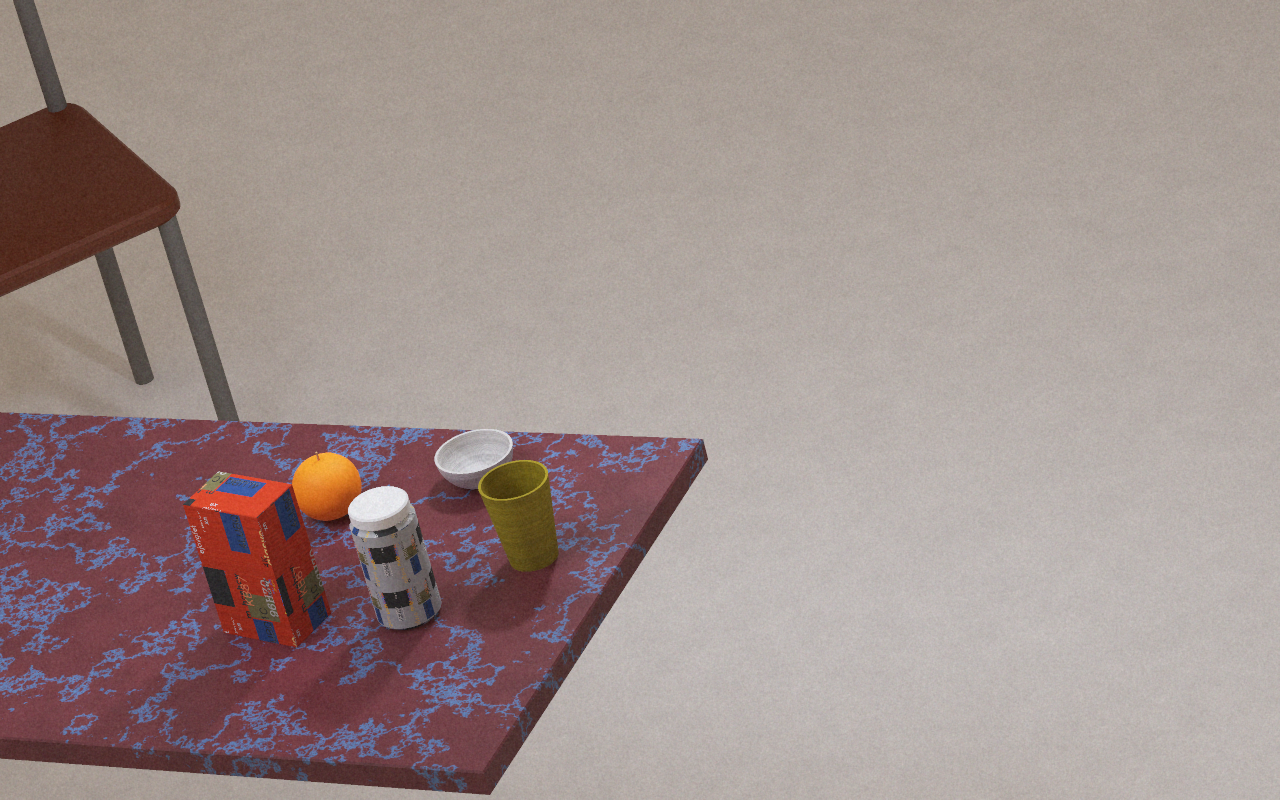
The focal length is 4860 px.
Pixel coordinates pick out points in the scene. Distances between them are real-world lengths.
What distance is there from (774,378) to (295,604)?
5.812 feet

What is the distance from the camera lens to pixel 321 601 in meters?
5.070

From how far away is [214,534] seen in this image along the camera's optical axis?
501.6 centimetres

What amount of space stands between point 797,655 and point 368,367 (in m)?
1.099

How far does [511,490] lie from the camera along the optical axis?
5.086 meters

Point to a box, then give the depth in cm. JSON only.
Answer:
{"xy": [257, 558], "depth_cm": 499.9}

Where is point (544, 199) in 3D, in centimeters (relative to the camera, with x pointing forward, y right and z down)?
(728.6, -14.3, -30.1)

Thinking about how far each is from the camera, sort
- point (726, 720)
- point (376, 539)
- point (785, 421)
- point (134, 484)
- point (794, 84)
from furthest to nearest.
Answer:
point (794, 84) > point (785, 421) > point (726, 720) > point (134, 484) > point (376, 539)

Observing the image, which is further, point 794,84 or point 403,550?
point 794,84

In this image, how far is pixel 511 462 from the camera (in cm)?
507.5

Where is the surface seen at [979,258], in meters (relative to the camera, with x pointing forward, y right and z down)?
(6.858, 0.479, -0.200)

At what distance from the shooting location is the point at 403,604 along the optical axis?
16.426 ft

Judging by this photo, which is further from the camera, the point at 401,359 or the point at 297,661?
the point at 401,359

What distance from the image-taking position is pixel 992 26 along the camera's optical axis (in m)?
7.441

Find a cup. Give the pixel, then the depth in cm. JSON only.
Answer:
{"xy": [522, 513], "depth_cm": 502.5}

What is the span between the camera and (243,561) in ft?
16.453

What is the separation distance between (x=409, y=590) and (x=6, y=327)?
2442 millimetres

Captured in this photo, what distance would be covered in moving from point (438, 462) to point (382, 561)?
279 mm

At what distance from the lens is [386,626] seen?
5.031 metres
